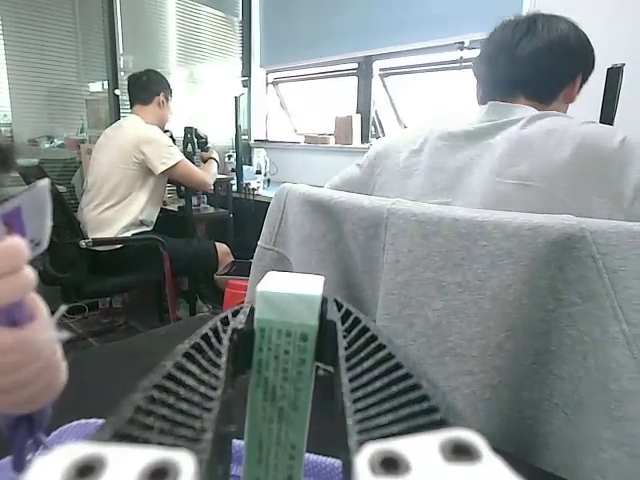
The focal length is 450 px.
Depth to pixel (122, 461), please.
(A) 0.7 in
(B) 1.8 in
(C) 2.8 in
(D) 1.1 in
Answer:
(C)
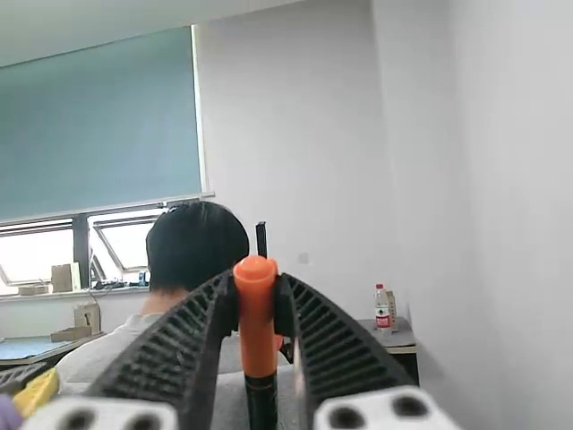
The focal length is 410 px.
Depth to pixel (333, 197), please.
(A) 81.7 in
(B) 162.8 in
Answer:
(A)
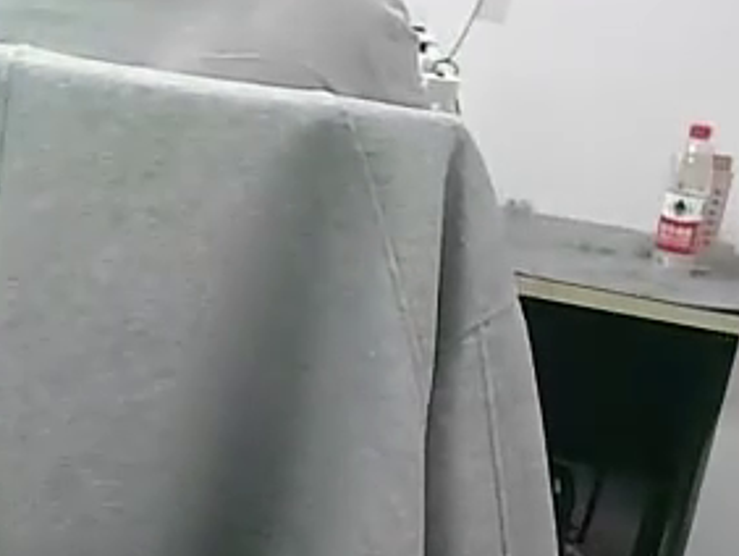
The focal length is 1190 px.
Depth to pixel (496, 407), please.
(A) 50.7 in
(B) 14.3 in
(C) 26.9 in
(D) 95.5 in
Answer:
(C)
